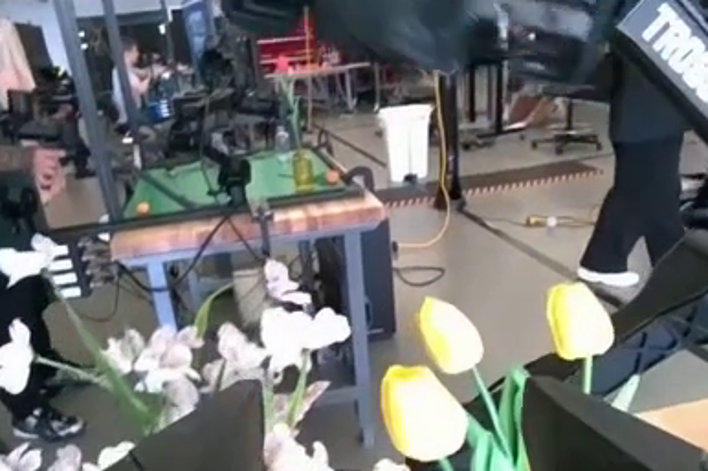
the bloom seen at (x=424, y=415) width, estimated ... 3.2 cm
